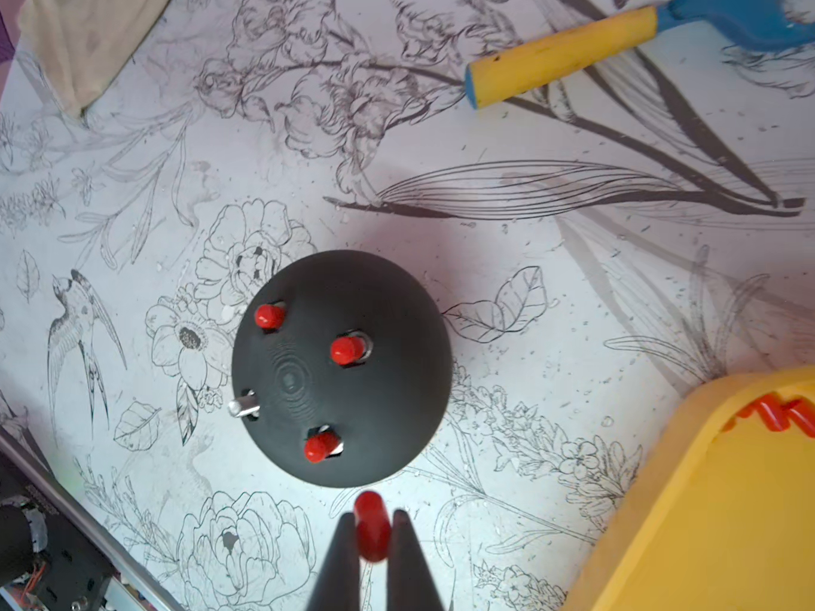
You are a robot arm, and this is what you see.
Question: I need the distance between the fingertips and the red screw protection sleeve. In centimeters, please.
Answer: 0.6 cm

